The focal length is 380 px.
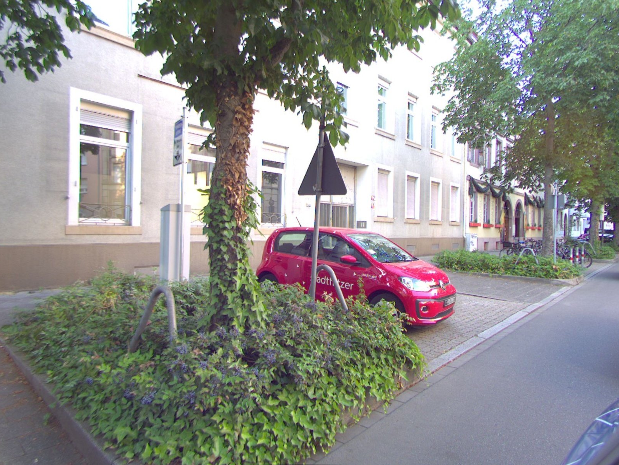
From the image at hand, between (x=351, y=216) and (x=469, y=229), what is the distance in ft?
36.0

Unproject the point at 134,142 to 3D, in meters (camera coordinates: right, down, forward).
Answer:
(-3.89, -1.91, 8.41)

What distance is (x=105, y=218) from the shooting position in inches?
319

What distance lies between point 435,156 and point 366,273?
15422 mm

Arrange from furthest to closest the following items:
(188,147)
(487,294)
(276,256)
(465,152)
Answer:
(465,152)
(188,147)
(487,294)
(276,256)

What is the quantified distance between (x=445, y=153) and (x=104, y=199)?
56.3 ft

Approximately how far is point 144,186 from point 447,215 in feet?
53.9

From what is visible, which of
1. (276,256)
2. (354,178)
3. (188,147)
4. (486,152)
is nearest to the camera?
(276,256)

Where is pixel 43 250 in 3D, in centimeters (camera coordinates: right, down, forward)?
(-500, 33, 711)

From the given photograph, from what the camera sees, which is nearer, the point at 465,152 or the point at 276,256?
the point at 276,256

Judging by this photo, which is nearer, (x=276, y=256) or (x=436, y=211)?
(x=276, y=256)

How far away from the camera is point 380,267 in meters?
5.68

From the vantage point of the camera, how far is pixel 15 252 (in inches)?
267

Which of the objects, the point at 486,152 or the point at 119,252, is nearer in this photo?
the point at 119,252

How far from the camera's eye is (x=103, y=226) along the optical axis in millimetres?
7927

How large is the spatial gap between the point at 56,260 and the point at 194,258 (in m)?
2.97

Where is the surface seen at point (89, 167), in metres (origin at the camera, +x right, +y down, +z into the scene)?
(-10.32, -2.94, 17.72)

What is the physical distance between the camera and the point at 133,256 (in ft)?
27.5

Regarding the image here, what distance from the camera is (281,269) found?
6.87 m

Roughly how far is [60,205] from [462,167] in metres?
20.4

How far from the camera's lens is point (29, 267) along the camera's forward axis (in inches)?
273

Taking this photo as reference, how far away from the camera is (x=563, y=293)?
9.62 meters

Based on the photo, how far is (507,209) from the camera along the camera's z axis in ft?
97.0
